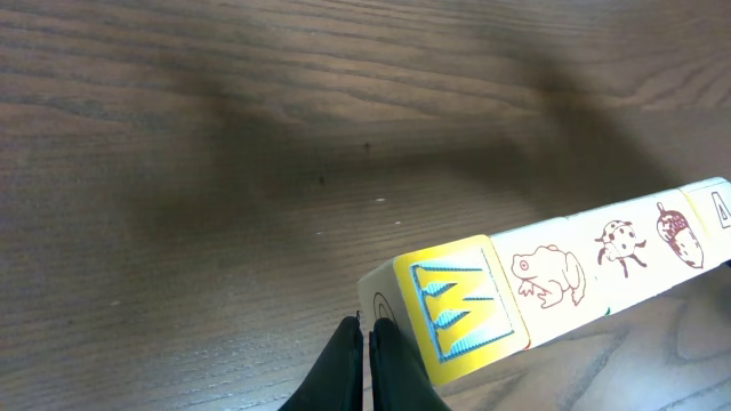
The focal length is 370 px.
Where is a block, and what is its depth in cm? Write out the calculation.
Position in the image: (442, 283)
Opposite edges: (416, 251), (468, 371)
Span in the image = √((468 − 416)² + (371 − 251)²) = 131 px
Physical span ≈ 3.0 cm
Depth = focal length × physical span ÷ span in the image = 370 × 3.0 ÷ 131 = 8.5 cm
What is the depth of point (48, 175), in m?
0.167
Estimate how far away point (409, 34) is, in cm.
26.9
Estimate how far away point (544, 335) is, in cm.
9.3
